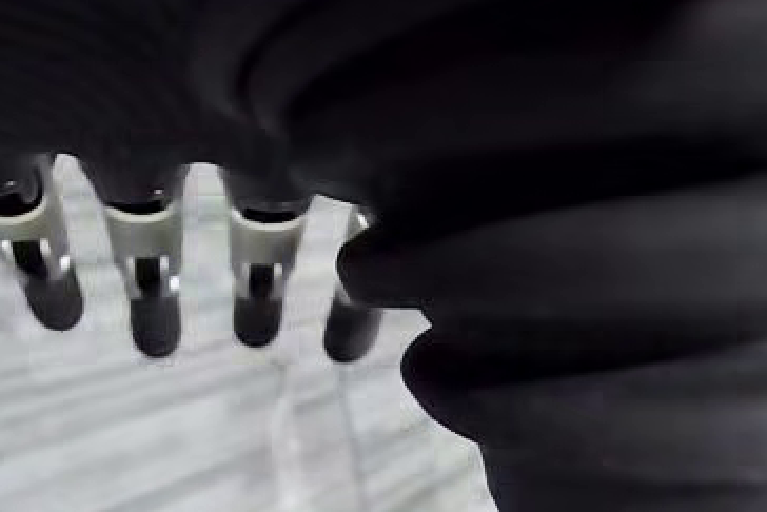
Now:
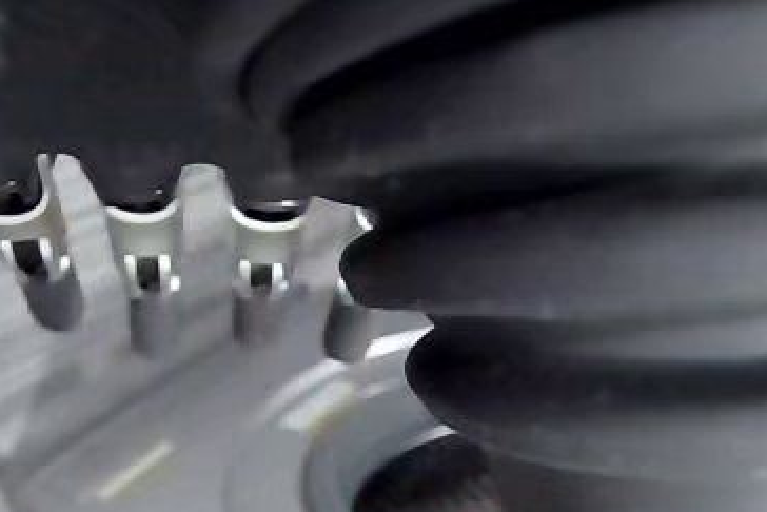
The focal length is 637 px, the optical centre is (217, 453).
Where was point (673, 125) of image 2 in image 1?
on the gripper
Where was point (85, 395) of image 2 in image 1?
out of view
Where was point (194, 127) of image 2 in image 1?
on the gripper
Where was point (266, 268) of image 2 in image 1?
on the gripper
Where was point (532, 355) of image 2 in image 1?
on the gripper
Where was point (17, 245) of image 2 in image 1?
on the gripper
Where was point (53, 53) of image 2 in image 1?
on the gripper
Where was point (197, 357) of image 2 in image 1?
out of view
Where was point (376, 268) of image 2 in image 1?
on the gripper
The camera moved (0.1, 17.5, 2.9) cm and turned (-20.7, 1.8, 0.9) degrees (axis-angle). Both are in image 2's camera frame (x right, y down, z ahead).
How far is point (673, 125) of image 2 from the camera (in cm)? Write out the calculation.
Match in image 1: it moves with the camera, so can't triangulate
Depth by eye ≈ 4.2 cm
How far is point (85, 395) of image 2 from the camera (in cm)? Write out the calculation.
Match in image 1: out of view, so can't triangulate
Depth by eye ≈ 77.6 cm
